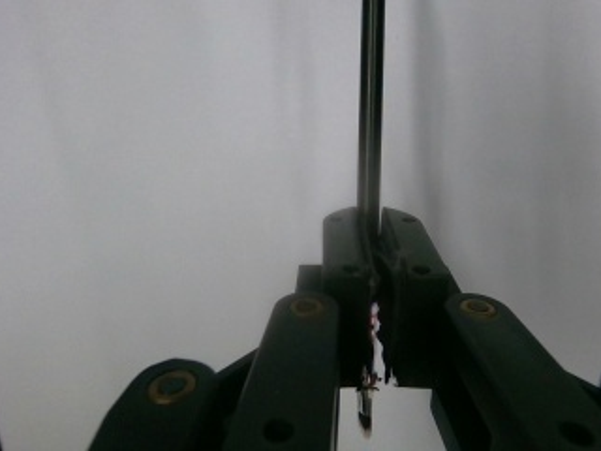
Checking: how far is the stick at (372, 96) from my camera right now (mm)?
About 101 millimeters
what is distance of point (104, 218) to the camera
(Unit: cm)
About 18.6 centimeters
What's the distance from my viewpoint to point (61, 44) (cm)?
About 18.1 centimeters
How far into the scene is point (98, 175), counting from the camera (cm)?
About 18.5 centimeters
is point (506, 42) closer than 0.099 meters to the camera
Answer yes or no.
No
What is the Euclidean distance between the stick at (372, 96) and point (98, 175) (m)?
About 0.135 meters
